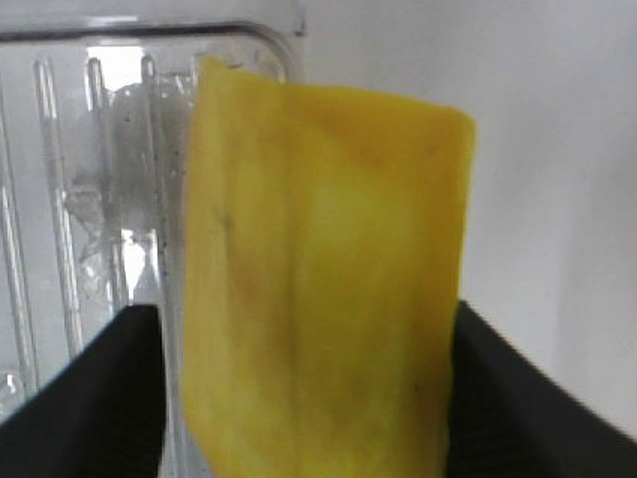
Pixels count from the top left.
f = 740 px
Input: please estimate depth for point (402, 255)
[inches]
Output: 4.0 in.
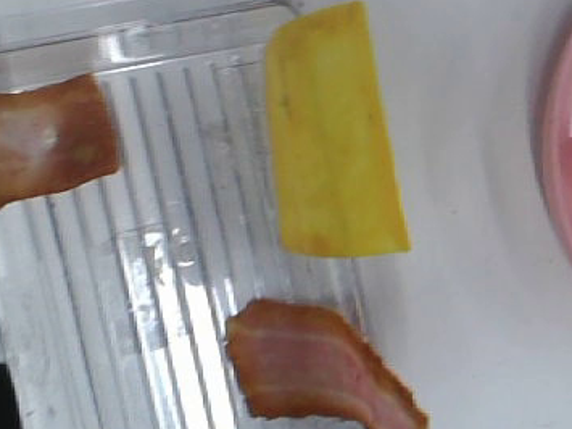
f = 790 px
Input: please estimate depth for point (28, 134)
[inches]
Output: 12.9 in.
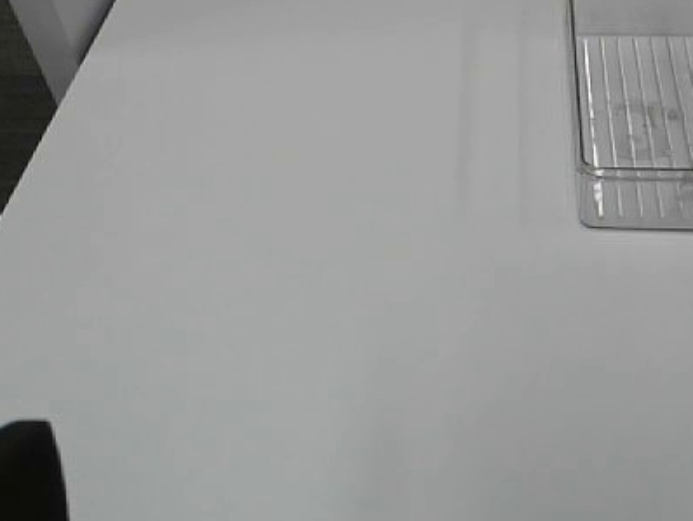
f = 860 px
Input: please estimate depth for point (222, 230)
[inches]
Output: 18.9 in.
